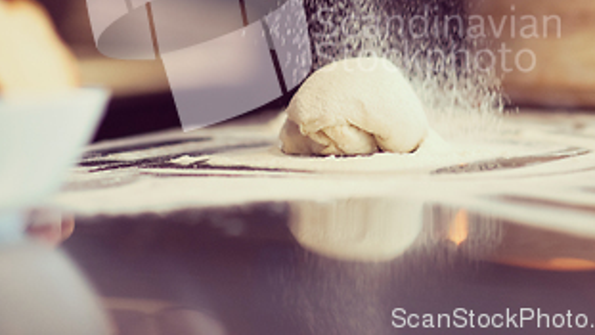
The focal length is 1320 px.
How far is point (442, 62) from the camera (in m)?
1.28
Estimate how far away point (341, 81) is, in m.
1.13
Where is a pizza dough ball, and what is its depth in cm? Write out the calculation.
Pixel: (354, 111)
Edge pixels: (286, 121), (421, 104)
Size in the image = sqrt((421 - 286)**2 + (121 - 104)**2) = 136 px
Actual size ~ 11.5 cm
Depth = focal length * actual size / size in the image = 1320 * 11.5 / 136 = 111.6 cm
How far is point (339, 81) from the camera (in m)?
1.13
